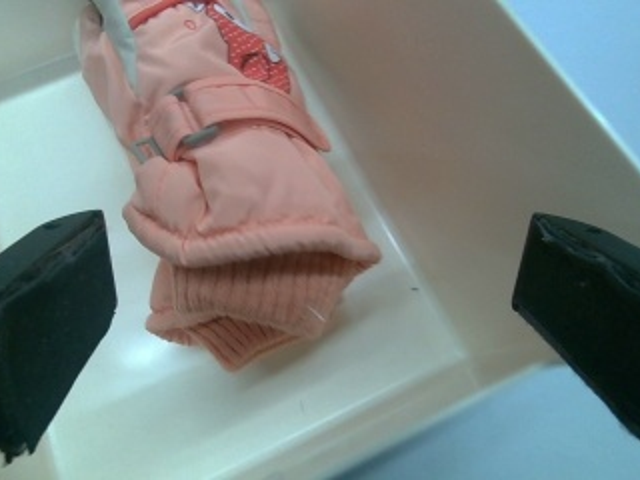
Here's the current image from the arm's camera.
Query: is the spot at pixel (353, 95) nearer to camera compared to the spot at pixel (185, 133)
Reply YES or NO.
Result: NO
Query: Seen from the camera, which is farther off, the spot at pixel (437, 309) or the glove at (233, 181)?
Result: the spot at pixel (437, 309)
Query: Can you estimate how far the spot at pixel (185, 133) is from the glove at (233, 181), in centimeters? A rough figure will do. Spell it out.
Result: three centimetres
Query: How far from the camera would you say the spot at pixel (357, 445) is, in centimeters? A rough figure will do. Spell it out.
Result: twenty-one centimetres
Query: Range to the spot at pixel (555, 417), in centimeters? A rough figure will do. Spell it out.
Result: twenty-two centimetres
Query: How far is the spot at pixel (353, 95) to the spot at pixel (357, 445), in centimeters? A rough figure will do. Spell it out.
Result: eighteen centimetres
Query: Not the pixel distance, the real one: how far is the spot at pixel (129, 191) from the spot at pixel (555, 417), in centimeters? A rough figure will do. Spell it out.
Result: twenty-five centimetres
Query: Distance, the spot at pixel (437, 309) to the spot at pixel (201, 351), in centimeters? A rough figure will do. Spell it out.
Result: twelve centimetres
